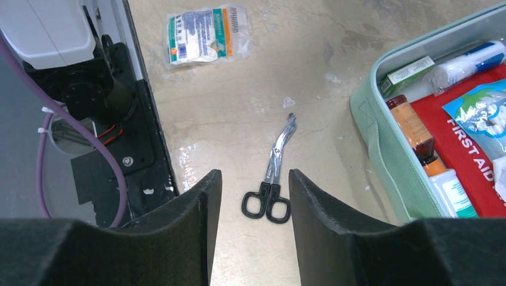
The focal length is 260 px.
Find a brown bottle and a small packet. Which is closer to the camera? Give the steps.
Brown bottle: pixel (417, 134), depth ≈ 28.2 cm
Small packet: pixel (206, 32), depth ≈ 38.2 cm
Comparison: 28.2 < 38.2
Answer: brown bottle
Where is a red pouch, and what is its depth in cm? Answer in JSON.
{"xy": [462, 156], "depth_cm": 30.1}
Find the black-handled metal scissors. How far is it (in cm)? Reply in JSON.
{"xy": [268, 195], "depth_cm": 33.2}
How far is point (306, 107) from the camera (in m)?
0.35
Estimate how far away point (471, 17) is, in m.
0.27
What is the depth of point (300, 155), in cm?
34.2
